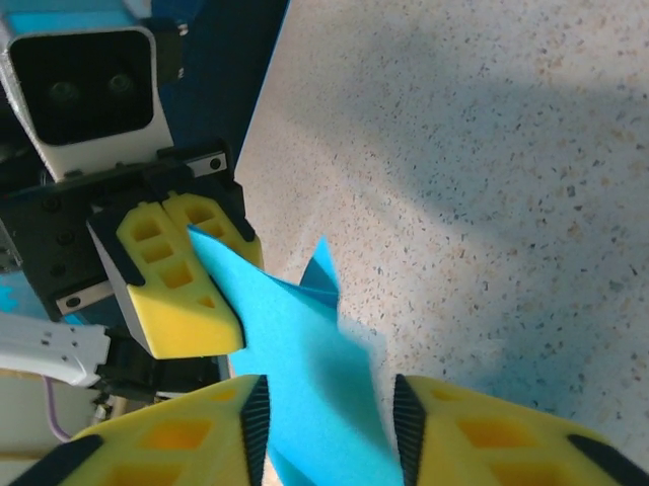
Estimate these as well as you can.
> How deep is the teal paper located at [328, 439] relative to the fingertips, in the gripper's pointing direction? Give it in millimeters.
15 mm from the fingertips.
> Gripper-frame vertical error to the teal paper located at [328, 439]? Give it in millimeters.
It's 36 mm down.
